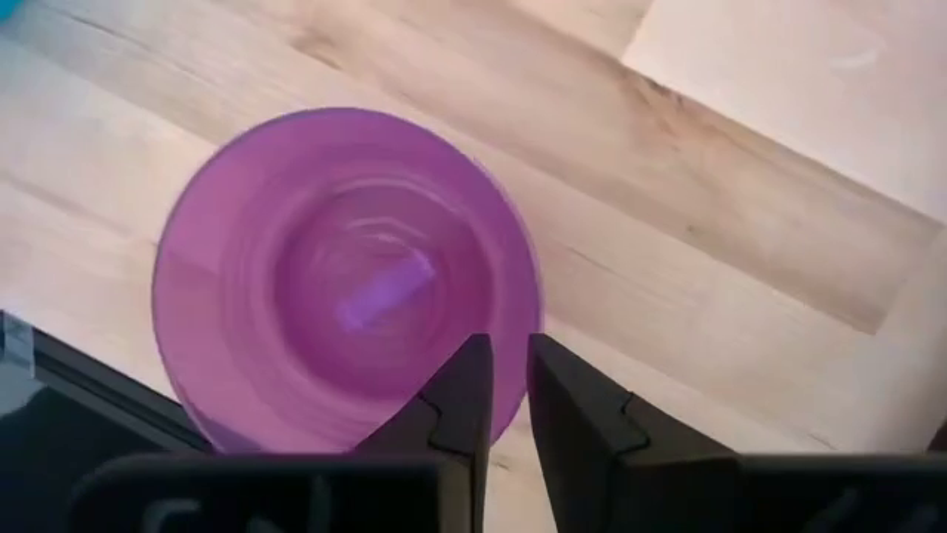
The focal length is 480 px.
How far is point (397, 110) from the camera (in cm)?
17.7
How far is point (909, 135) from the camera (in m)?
0.162
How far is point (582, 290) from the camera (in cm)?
17.8
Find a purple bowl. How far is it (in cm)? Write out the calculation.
Pixel: (346, 258)
Endpoints: (154, 280), (536, 280)
Size in pixels = 536 − 154 = 382 px
Physical size ≈ 11.6 cm
Depth = focal length × physical size ÷ size in pixels = 480 × 11.6 ÷ 382 = 14.6 cm
